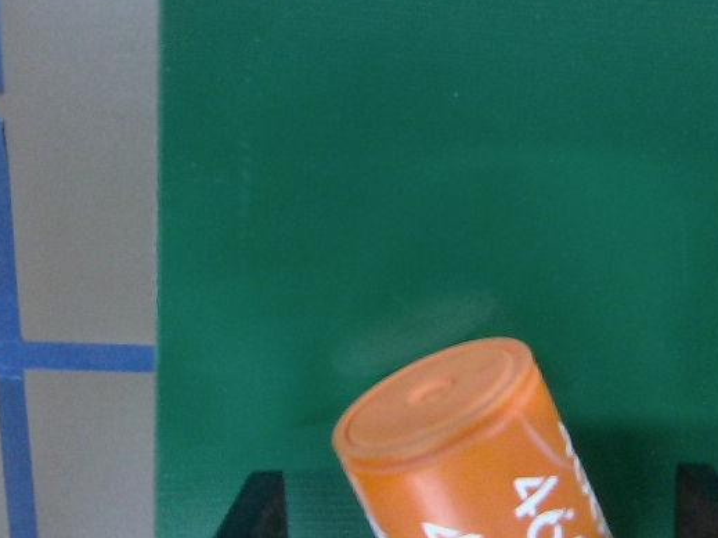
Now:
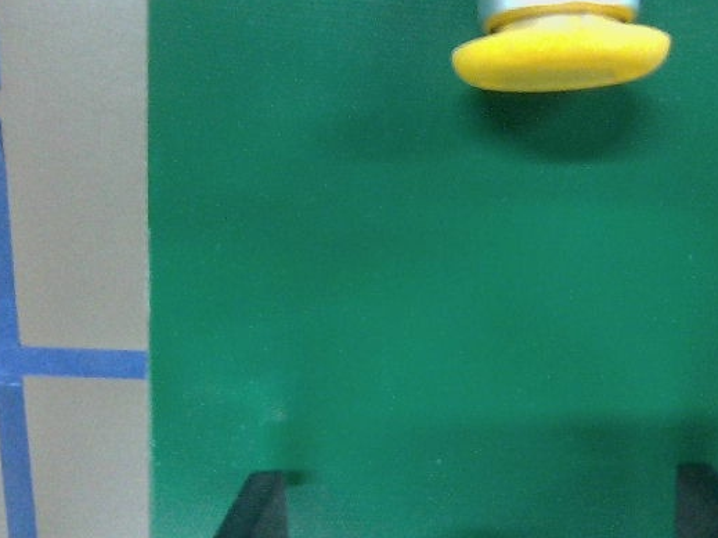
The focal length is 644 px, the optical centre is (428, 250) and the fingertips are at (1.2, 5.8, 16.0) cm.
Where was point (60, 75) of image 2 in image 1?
[63, 80]
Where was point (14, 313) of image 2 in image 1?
[16, 308]
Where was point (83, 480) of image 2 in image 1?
[83, 471]
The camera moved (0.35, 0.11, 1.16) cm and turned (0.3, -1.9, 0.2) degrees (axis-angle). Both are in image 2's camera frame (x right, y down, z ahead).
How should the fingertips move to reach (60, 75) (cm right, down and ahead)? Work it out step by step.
In image 1: (63, 80)
Lens distortion: small
Without the rotation = (63, 80) rotated by (-0.3, 1.9, -0.2) degrees = (91, 88)
Parallax in x = 91 - 60 = 31 px
Pixels from centre = 91 - 428 = -337 px
Depth = (focal length * move right - pixels from centre * move ahead) / parallax = (644 * 0.35 - (-337) * 1.16) / 31 = (225.4 - (-390.92)) / 31 = 616.32 / 31 = 19.9 cm
Right of the camera = (x - centre x) * depth / focal length = (60 - 428) * 19.9 / 644 = -11.4 cm
Down from the camera = (y - centre y) * depth / focal length = (75 - 250) * 19.9 / 644 = -5.4 cm
From the fingertips = (right, down, depth) - fingertips = (-11.4, -5.4, 19.9) - (1.2, 5.8, 16.0) = (-12.6, -11.2, 3.9) cm
Between the fingers? no
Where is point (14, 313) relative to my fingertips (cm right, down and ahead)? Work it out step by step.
In image 1: (16, 308)
Lens distortion: small
Without the rotation = (16, 308) rotated by (-0.3, 1.9, -0.2) degrees = (45, 312)
Parallax in x = 45 - 14 = 31 px
Pixels from centre = 45 - 428 = -383 px
Depth = (focal length * move right - pixels from centre * move ahead) / parallax = (644 * 0.35 - (-383) * 1.16) / 31 = (225.4 - (-444.28)) / 31 = 669.68 / 31 = 21.6 cm
Right of the camera = (x - centre x) * depth / focal length = (14 - 428) * 21.6 / 644 = -13.9 cm
Down from the camera = (y - centre y) * depth / focal length = (313 - 250) * 21.6 / 644 = 2.1 cm
From the fingertips = (right, down, depth) - fingertips = (-13.9, 2.1, 21.6) - (1.2, 5.8, 16.0) = (-15.1, -3.7, 5.6) cm
Between the fingers? no
